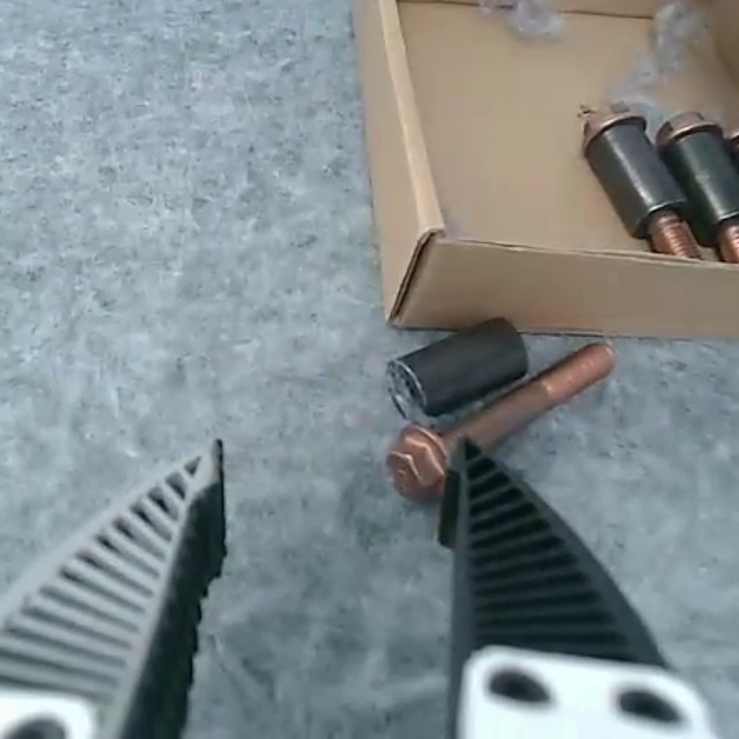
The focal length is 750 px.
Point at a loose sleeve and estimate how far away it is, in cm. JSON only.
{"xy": [457, 364], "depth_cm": 17.8}
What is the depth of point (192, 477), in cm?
11.2
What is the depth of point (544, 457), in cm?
18.6
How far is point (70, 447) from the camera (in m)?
0.17
